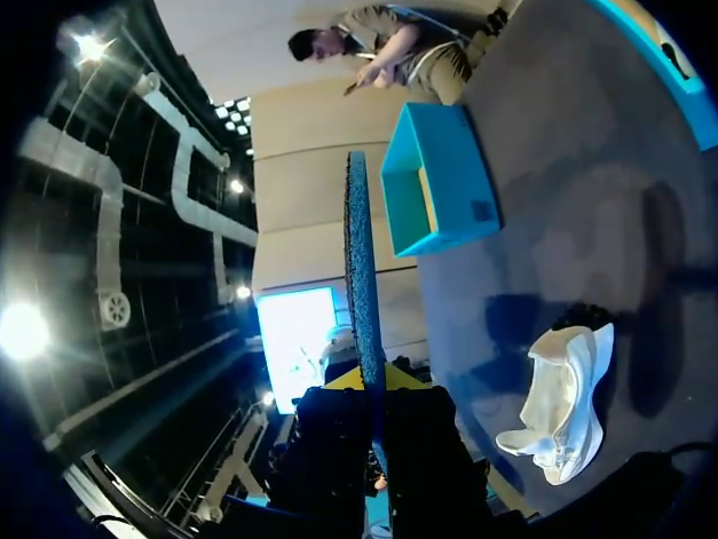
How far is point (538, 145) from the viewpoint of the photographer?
10.10 inches

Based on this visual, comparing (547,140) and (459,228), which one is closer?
(547,140)

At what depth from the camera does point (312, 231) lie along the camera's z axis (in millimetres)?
2278

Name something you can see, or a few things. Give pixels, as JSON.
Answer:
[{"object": "insole", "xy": [362, 259]}]

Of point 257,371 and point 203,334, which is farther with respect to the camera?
point 257,371

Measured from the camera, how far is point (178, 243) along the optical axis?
367.2cm

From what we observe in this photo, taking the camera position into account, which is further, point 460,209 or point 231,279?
point 231,279

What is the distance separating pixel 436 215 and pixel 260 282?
1.88 meters

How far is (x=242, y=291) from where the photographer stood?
17.814 feet

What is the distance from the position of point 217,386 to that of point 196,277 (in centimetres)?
223.1

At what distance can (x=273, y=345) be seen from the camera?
5.983 feet

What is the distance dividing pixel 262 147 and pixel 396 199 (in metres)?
2.10

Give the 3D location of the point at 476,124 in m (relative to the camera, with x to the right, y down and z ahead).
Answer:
(0.241, -0.310, 0.396)

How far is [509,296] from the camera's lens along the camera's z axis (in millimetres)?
409

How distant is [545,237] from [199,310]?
16.976 feet

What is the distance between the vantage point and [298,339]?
1852 mm

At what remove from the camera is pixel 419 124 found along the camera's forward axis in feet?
1.34

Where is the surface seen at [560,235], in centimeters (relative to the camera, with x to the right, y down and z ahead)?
(28.9, -5.3, 25.7)
